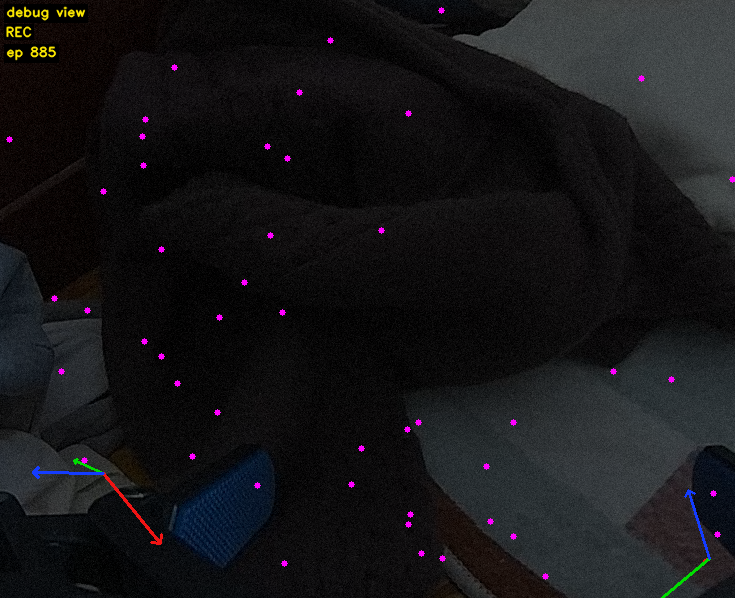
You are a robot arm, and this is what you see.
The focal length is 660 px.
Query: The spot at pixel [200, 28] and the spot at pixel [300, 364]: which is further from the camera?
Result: the spot at pixel [200, 28]
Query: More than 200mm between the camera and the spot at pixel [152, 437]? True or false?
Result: true
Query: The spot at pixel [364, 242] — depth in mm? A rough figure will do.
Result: around 267mm
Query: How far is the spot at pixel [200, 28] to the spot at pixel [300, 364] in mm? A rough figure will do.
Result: around 221mm
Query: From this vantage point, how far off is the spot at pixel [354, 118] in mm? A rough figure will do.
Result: around 310mm
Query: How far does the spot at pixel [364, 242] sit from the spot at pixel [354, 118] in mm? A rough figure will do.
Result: around 76mm
